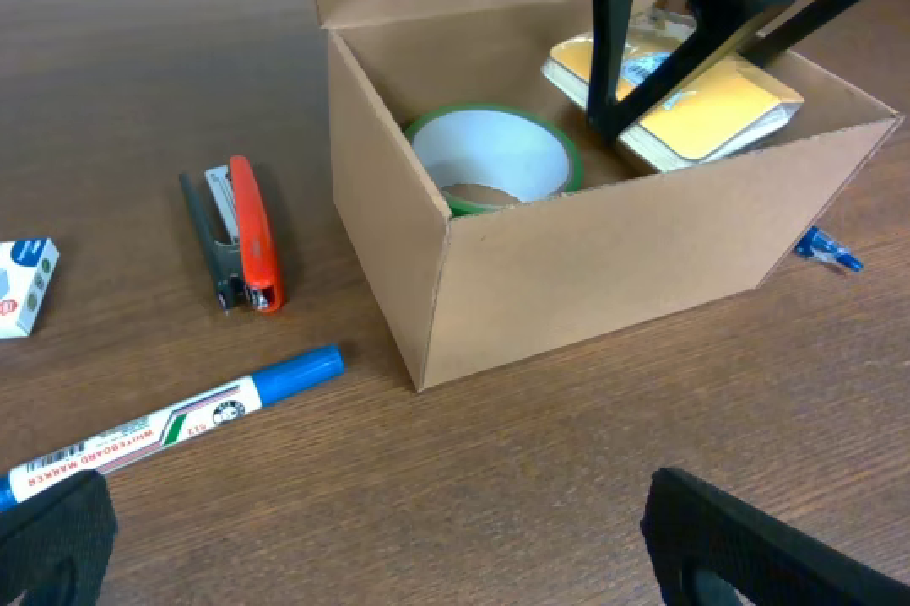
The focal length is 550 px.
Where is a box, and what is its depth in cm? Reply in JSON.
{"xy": [503, 284], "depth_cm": 19.7}
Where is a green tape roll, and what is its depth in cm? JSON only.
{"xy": [483, 144], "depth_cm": 28.1}
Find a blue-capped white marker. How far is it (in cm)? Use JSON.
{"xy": [176, 422], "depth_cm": 21.4}
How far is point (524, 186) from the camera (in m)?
0.290
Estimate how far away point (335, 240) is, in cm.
29.9
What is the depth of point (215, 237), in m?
0.287
